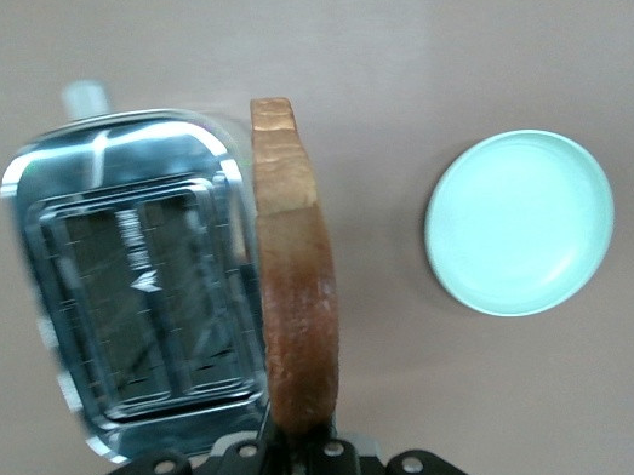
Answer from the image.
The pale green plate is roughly 20.6 cm across.
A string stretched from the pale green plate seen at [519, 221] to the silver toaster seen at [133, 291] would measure 39.0 cm.
